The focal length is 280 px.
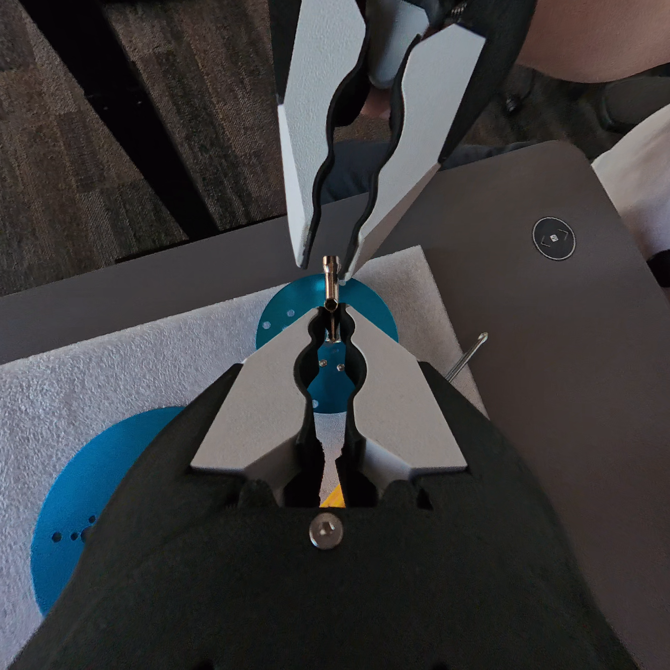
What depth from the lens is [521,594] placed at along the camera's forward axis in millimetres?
43

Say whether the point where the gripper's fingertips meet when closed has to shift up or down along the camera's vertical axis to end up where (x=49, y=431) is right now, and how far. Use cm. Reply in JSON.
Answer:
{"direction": "down", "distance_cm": 6.5}

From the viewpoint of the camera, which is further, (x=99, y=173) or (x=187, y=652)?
(x=99, y=173)

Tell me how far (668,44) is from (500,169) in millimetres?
132

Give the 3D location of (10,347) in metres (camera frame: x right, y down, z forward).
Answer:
(-0.177, 0.007, 0.154)

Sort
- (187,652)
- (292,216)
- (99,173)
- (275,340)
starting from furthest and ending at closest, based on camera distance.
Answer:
(99,173)
(292,216)
(275,340)
(187,652)

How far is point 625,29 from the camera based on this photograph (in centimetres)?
18.7

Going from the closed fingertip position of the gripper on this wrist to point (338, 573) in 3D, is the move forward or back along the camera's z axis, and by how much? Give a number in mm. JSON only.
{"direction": "back", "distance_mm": 108}

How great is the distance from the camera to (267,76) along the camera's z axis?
1044 millimetres

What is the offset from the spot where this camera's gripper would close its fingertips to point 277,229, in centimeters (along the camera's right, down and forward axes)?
(-3.7, -5.5, 3.2)

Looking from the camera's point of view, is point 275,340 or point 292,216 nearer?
point 275,340

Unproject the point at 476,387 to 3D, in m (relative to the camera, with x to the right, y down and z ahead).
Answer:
(0.090, 0.033, 0.179)

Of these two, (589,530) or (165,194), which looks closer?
(589,530)

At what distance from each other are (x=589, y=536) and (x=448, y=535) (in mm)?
200

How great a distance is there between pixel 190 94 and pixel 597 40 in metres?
1.24

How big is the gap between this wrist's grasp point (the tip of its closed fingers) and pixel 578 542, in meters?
0.20

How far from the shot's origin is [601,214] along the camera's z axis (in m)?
0.22

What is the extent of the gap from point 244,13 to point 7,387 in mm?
1579

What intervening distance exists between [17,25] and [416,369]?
1763mm

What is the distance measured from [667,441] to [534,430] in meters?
0.10

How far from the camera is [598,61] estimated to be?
20.6 cm

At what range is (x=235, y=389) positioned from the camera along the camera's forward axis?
0.09m

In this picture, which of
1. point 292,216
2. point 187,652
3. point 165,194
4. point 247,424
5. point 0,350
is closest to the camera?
point 187,652

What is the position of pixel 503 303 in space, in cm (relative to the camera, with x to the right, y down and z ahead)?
(11.6, -2.2, 19.3)

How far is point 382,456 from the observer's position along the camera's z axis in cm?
6.7

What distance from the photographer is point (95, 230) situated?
0.86 m

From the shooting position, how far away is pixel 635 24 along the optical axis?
7.26 inches
